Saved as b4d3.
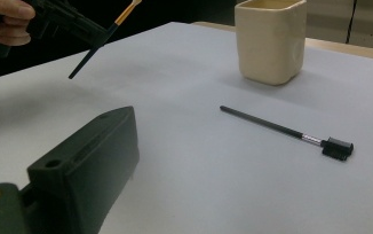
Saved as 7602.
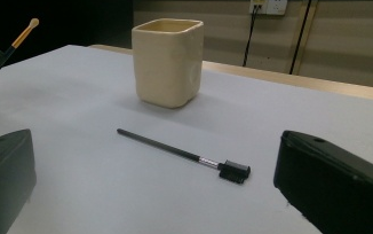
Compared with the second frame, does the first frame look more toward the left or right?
left

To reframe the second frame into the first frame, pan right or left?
left

